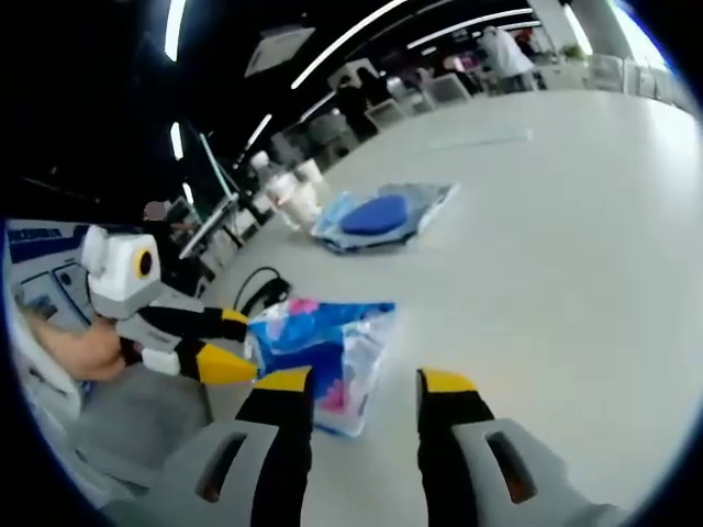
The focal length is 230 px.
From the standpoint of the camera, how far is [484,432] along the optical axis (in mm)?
51

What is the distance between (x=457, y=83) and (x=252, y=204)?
84.85 inches

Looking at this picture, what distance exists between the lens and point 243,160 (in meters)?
4.130

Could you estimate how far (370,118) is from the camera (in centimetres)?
250.5

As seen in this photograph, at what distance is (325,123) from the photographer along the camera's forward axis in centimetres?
400.8

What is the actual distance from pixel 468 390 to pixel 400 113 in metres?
2.956

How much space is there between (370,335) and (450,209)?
0.561 ft

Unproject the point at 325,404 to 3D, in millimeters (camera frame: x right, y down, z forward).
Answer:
(-25, 94, 139)

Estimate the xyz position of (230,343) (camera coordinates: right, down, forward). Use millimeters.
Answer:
(-193, 110, 287)

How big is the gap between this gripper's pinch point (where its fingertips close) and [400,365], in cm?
2.3

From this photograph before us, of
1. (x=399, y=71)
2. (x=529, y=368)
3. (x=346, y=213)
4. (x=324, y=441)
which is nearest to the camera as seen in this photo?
(x=529, y=368)

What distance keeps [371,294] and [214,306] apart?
0.429 metres

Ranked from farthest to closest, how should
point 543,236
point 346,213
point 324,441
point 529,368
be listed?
point 346,213 → point 543,236 → point 324,441 → point 529,368

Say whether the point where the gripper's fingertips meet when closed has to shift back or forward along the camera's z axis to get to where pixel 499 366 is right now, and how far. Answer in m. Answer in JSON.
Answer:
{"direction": "back", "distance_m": 0.021}

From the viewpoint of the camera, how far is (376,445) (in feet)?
0.353

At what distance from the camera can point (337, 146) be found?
4074mm

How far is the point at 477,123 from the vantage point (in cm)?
43.8

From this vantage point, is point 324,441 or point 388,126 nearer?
point 324,441

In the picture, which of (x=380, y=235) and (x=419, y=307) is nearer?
(x=419, y=307)

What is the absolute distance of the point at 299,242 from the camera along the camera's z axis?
41.7 centimetres

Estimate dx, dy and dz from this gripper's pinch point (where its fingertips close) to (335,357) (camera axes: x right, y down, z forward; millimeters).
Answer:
(-29, 4, 18)

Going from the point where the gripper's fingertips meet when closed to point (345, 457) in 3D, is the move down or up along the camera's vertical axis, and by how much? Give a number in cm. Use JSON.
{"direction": "down", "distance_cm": 6.2}

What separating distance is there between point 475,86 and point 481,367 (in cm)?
270.9

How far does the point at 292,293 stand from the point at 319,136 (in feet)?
15.719

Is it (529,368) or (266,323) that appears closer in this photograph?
(529,368)

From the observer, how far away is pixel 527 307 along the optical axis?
0.119 metres

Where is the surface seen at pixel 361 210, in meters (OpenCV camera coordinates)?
(0.000, -0.083, 0.331)
